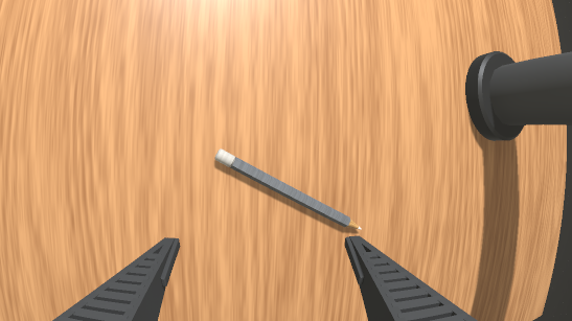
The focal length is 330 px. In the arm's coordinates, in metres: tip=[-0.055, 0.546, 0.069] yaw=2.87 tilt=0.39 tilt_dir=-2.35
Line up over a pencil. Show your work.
Pencil: at (283, 189)
Where the gripper would land: (234, 203)
Gap right in the image ≈ 0.033 m
Gap up in the image ≈ 0.010 m
Image right, in the arm's axes = (cos(yaw), sin(yaw)) = (cos(2.87), sin(2.87)) = (-0.963, 0.268)
Image up, in the arm's axes = (-sin(yaw), cos(yaw)) = (-0.268, -0.963)
Move = gap right * image right + gap up * image up = 0.033 * (-0.963, 0.268) + 0.010 * (-0.268, -0.963) = (-0.034, -0.001) m
Target = tip + move = (-0.055, 0.546) + (-0.034, -0.001) = (-0.089, 0.545) m
Length of the move = sqrt((-0.034)^2 + (-0.001)^2) = 0.034 m
Lined up before moving (within 0.02 m)? 0.034 >= 0.02, so no
